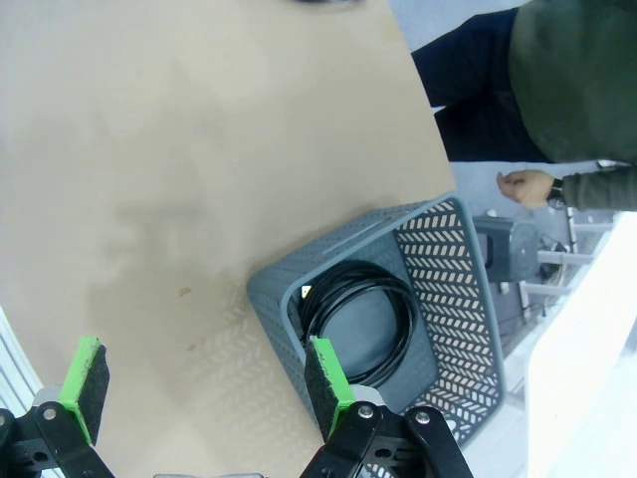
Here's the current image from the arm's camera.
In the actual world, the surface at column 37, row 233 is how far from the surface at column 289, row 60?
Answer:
Approximately 34.2 cm.
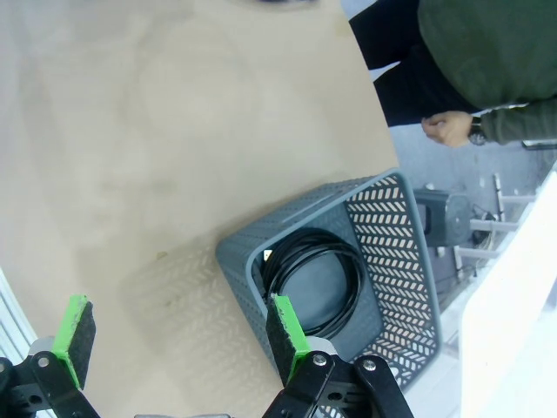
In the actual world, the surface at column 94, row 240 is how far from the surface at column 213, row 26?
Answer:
Approximately 31.9 cm.
